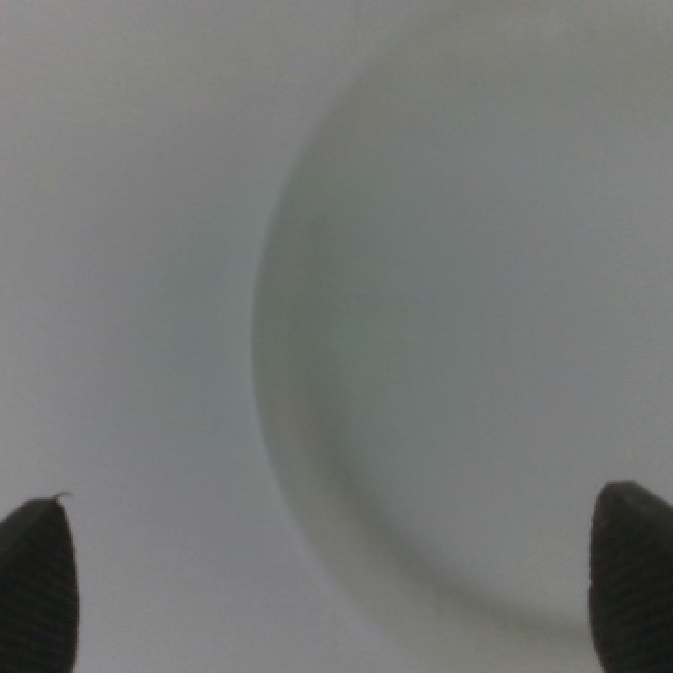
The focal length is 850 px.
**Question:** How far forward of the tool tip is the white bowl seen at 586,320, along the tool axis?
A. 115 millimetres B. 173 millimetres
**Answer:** A. 115 millimetres

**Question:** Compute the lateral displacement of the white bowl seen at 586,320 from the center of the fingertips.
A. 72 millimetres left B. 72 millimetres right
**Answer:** B. 72 millimetres right

